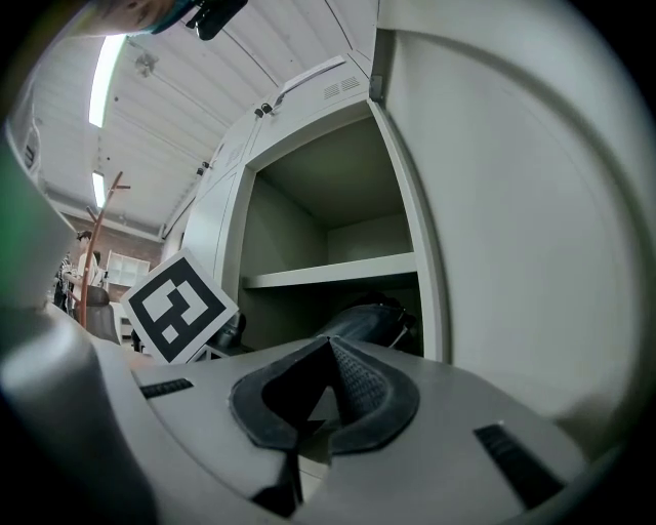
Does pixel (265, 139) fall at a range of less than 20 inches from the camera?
Yes.
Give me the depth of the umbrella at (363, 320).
About 6.2 inches.
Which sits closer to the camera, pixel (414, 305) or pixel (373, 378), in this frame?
Pixel (373, 378).
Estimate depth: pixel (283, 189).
About 14.5 inches.
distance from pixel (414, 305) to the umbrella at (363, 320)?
About 13.9 inches.
